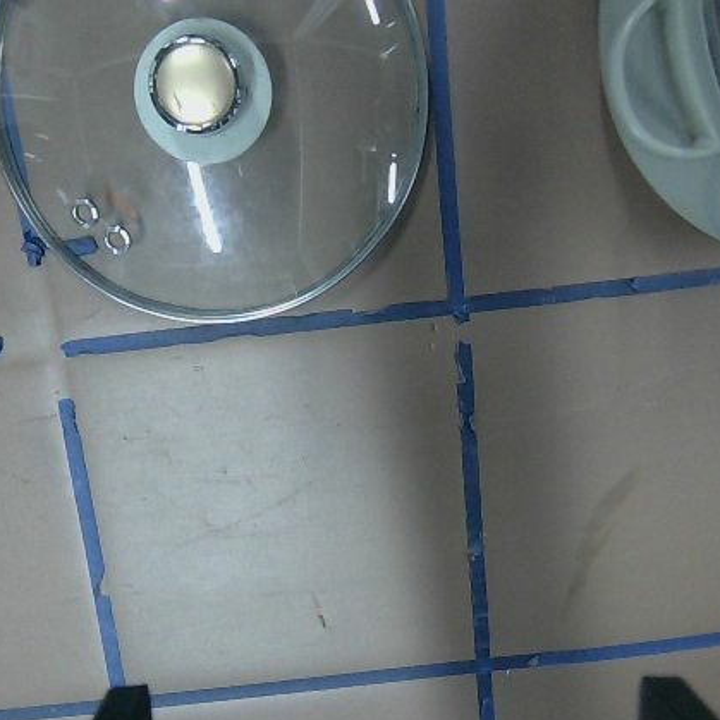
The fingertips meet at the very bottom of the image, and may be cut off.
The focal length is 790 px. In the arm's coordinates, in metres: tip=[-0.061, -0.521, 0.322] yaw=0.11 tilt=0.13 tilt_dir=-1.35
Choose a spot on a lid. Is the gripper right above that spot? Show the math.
Lid: pixel (222, 146)
Where the gripper would land: (340, 384)
Gap right in the image ≈ -0.062 m
Gap up in the image ≈ 0.134 m
Image right, in the arm's axes = (cos(yaw), sin(yaw)) = (cos(0.11), sin(0.11)) = (0.994, 0.110)
Image up, in the arm's axes = (-sin(yaw), cos(yaw)) = (-0.110, 0.994)
Move = gap right × image right + gap up × image up = -0.062 × (0.994, 0.110) + 0.134 × (-0.110, 0.994) = (-0.076, 0.126) m
New position = tip + move = (-0.061, -0.521) + (-0.076, 0.126) = (-0.137, -0.395) m
Distance to move = √((-0.076)² + 0.126²) = 0.147 m
Lined up (within 0.02 m)? 0.147 ≥ 0.02, so no
